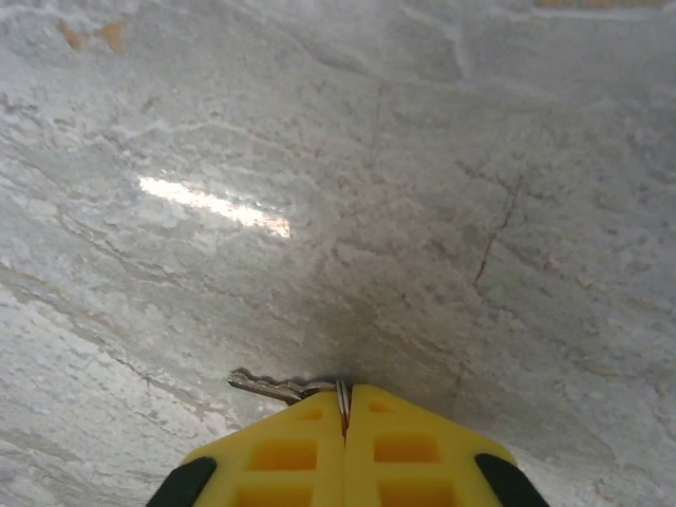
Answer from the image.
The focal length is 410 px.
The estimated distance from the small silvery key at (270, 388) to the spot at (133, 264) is 41 millimetres.
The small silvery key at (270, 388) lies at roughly 96 millimetres from the camera.
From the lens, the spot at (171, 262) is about 84 millimetres away.
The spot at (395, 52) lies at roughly 61 millimetres from the camera.
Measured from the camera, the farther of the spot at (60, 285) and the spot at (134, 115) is the spot at (60, 285).
